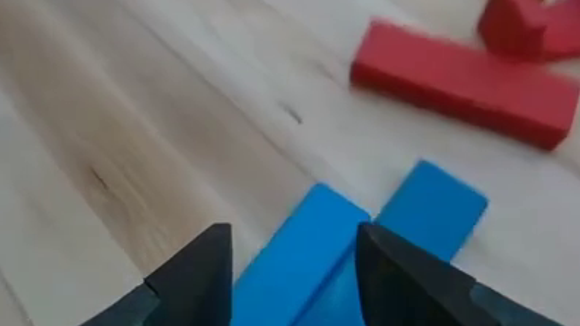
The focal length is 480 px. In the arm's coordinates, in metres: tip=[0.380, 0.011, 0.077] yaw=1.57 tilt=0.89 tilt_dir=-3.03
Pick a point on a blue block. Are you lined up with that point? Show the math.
Blue block: pixel (284, 278)
Where the gripper would land if lowered straight down: (303, 306)
Offset right in the picture ≈ -0.007 m
Offset up in the picture ≈ 0.010 m
Picture right, in the arm's axes = (cos(yaw), sin(yaw)) = (cos(1.57), sin(1.57)) = (0.001, 1.000)
Picture up, in the arm's axes = (-sin(yaw), cos(yaw)) = (-1.000, 0.001)
Move = offset right * picture right + offset up * picture up = -0.007 * (0.001, 1.000) + 0.010 * (-1.000, 0.001) = (-0.010, -0.007) m
New position = tip + move = (0.380, 0.011) + (-0.010, -0.007) = (0.370, 0.004) m
Length of the move = sqrt((-0.010)^2 + (-0.007)^2) = 0.012 m
Lined up (within 0.02 m)? 0.012 < 0.02, so yes
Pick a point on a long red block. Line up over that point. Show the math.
Long red block: pixel (510, 97)
Where the gripper would land if lowered straight down: (303, 306)
Offset right in the picture ≈ 0.088 m
Offset up in the picture ≈ 0.081 m
Picture right, in the arm's axes = (cos(yaw), sin(yaw)) = (cos(1.57), sin(1.57)) = (0.001, 1.000)
Picture up, in the arm's axes = (-sin(yaw), cos(yaw)) = (-1.000, 0.001)
Move = offset right * picture right + offset up * picture up = 0.088 * (0.001, 1.000) + 0.081 * (-1.000, 0.001) = (-0.081, 0.088) m
New position = tip + move = (0.380, 0.011) + (-0.081, 0.088) = (0.299, 0.099) m
Length of the move = sqrt((-0.081)^2 + 0.088^2) = 0.120 m
Lined up before the move (within 0.02 m)? 0.120 >= 0.02, so no
